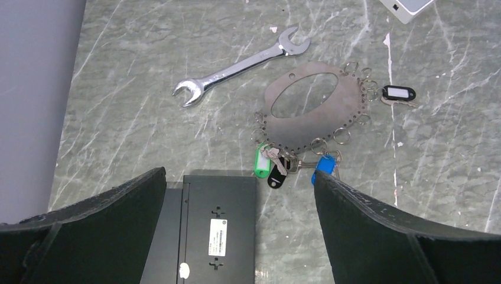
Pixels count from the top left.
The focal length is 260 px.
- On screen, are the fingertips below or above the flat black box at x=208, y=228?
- In the 2D image, the fingertips are above the flat black box at x=208, y=228.
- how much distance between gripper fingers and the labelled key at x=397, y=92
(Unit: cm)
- The gap is 33.3 centimetres.
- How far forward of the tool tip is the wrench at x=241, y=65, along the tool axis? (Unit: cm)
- The wrench at x=241, y=65: 26.2 centimetres.
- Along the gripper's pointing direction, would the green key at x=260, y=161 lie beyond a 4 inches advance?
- Yes.
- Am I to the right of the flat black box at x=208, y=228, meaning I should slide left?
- Yes.
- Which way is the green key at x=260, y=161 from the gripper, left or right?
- The green key at x=260, y=161? right.
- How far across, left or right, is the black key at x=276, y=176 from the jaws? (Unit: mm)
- 43 millimetres right.
